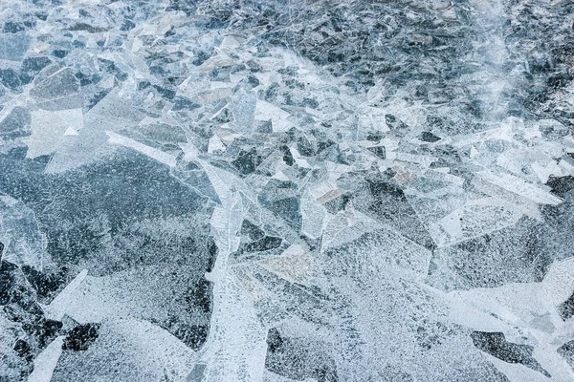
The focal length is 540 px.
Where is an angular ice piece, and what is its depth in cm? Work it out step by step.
Location: (95, 133)
Edges: (47, 172), (129, 102)
Size in the image = √((129 - 47)² + (172 - 102)²) = 108 px
Real size ≈ 42.0 cm
Distance = focal length · real size / size in the image = 540 · 42.0 / 108 = 210.0 cm
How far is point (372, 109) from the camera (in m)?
2.158
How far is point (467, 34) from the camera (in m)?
2.503
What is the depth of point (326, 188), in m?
1.890
